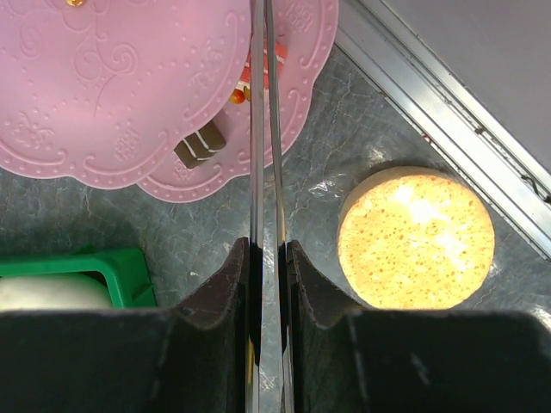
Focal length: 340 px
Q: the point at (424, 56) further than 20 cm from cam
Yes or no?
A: Yes
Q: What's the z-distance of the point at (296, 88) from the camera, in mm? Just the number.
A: 245
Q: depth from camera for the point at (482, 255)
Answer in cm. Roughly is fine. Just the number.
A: 23
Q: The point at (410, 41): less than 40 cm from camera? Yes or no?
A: Yes
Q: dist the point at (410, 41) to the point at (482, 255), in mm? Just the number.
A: 162
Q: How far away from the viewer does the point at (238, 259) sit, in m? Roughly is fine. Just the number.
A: 0.12
